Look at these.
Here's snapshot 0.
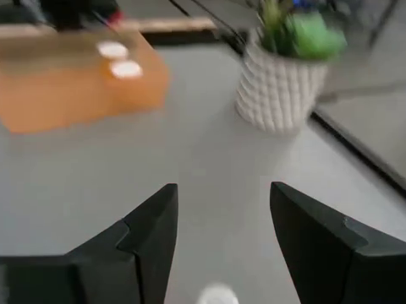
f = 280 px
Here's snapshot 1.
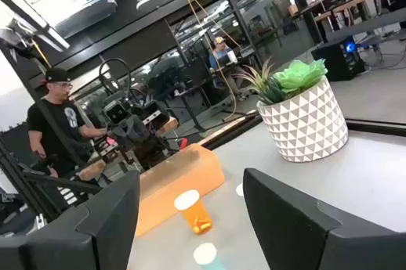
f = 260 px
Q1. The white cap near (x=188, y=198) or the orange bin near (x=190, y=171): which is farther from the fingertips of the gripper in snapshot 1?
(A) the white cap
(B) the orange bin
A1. B

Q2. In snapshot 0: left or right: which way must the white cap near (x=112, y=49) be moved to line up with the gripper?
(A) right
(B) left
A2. A

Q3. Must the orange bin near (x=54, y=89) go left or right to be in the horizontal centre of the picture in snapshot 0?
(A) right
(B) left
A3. A

